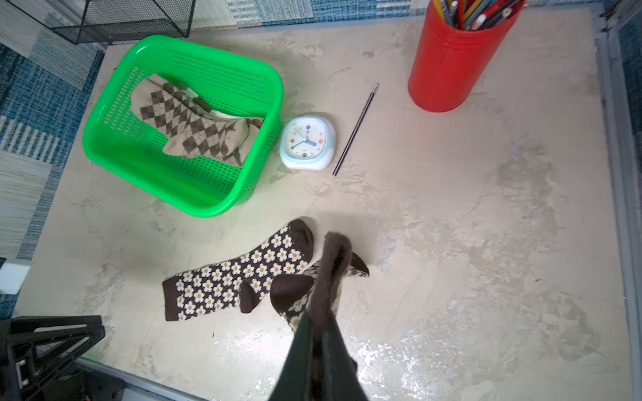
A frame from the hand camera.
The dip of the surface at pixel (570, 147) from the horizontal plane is 0 degrees.
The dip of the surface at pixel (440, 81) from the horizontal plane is 88 degrees.
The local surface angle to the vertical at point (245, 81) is 11 degrees.
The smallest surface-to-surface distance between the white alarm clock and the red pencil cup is 147 mm.
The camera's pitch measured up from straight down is 17 degrees.
